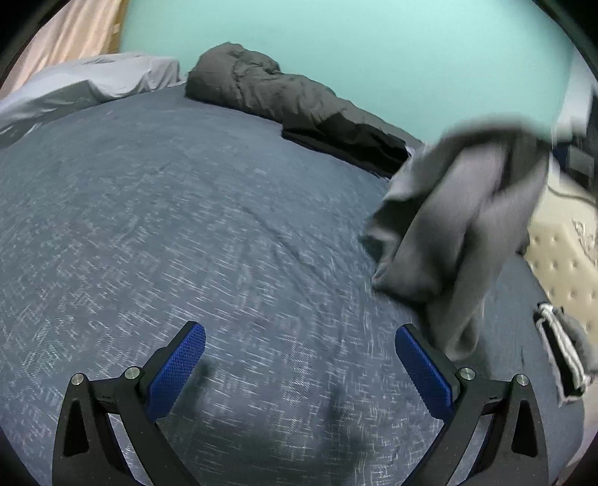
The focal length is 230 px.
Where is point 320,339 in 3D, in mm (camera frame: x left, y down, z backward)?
(-18, 77, -195)

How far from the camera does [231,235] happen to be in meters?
0.240

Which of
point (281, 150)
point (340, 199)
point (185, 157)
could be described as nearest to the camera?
point (185, 157)

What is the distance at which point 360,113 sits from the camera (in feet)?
2.323

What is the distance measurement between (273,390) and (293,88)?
790 mm

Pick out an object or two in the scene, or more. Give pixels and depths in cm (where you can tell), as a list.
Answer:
- blue bed cover (187, 224): 22.5 cm
- folded clothes (560, 355)
- tufted cream headboard (560, 262)
- pale sheet (86, 82)

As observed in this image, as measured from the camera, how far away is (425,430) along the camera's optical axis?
0.157 m

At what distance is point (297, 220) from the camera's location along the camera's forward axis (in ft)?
1.019

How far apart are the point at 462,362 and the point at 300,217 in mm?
314

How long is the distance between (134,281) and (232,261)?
9.7cm

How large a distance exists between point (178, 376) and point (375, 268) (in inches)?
10.71

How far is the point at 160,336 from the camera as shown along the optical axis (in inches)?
5.38

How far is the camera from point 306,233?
0.295 metres

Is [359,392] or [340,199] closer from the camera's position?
[359,392]

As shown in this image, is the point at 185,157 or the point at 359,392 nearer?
the point at 359,392

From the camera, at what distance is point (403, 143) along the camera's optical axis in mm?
584

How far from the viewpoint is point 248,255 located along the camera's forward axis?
231 mm

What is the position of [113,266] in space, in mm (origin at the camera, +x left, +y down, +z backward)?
(165, 12, -152)
